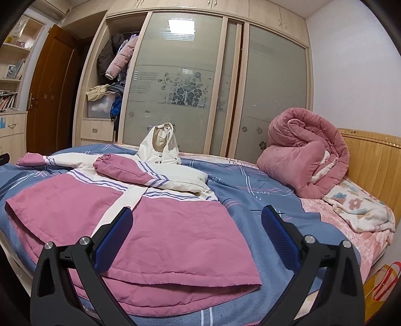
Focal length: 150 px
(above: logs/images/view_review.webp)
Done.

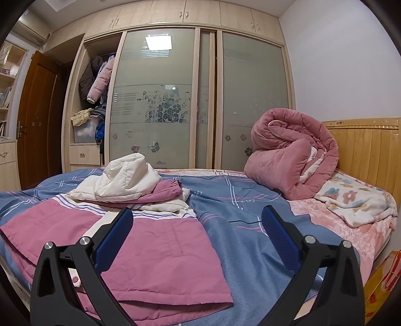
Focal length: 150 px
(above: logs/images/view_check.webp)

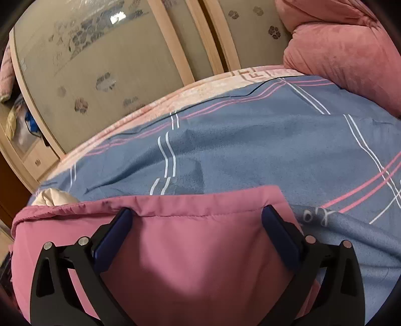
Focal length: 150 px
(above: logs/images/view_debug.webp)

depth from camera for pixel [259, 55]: Relative to the camera, pixel [259, 55] sits at a depth of 0.562 m.
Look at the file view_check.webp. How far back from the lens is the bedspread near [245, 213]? The bedspread near [245, 213] appears at a camera distance of 0.466 m.
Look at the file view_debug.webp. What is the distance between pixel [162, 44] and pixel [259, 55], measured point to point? In the real scene, pixel [162, 44] and pixel [259, 55] are separated by 0.446 m, point to point.
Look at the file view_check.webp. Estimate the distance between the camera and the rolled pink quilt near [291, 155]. Looking through the camera, the rolled pink quilt near [291, 155] is about 0.707 m away.
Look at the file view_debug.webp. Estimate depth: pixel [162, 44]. Measured from the camera, pixel [162, 44] is 0.464 m away.
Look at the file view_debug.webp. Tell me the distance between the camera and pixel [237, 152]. Relative to the camera, pixel [237, 152] sits at a depth of 0.183 m.
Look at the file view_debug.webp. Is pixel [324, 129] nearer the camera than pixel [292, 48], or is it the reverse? From the camera's viewpoint, the closer of pixel [324, 129] and pixel [292, 48] is pixel [324, 129].
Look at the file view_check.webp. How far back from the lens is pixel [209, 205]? Seen from the camera, pixel [209, 205] lies at a depth of 0.541 m.
